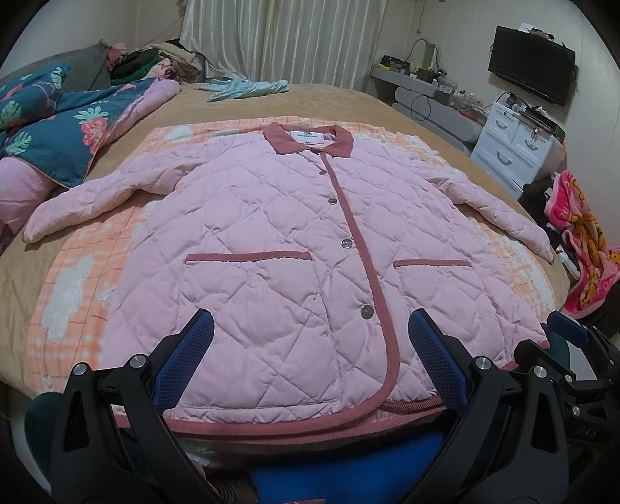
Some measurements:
How far is pixel (347, 322) from where the picture was taken? In centimetres, please. -> 22.6 cm
If I'm looking through this camera, how far away is pixel (276, 375)? In centimetres, please. -> 18.1 cm
I need to know which is nearer the camera, pixel (179, 208) or pixel (121, 265). -> pixel (121, 265)
What's the camera's distance to pixel (463, 284)? In centimetres, please. -> 27.2 cm
How far would I have to move to get from pixel (174, 173) to pixel (276, 375) in a straight line? In centimetres, please. -> 37.7 cm
closest to cam between pixel (174, 173) and pixel (174, 252)? -> pixel (174, 252)
